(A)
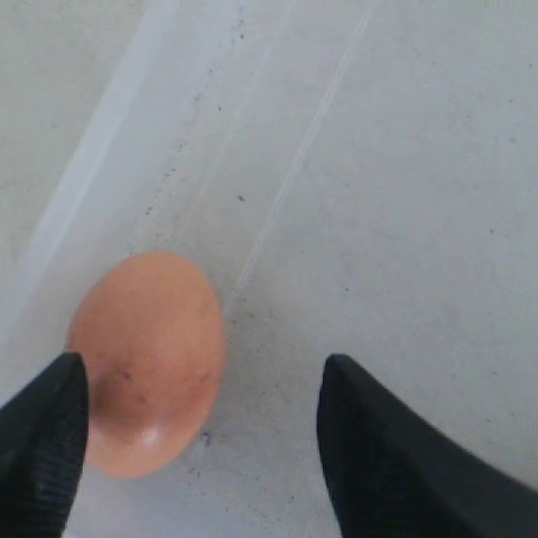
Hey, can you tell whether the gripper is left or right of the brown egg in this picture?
right
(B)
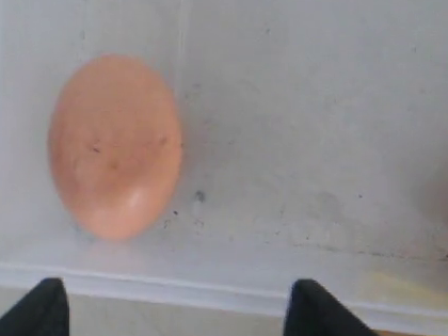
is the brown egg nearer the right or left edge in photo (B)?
left
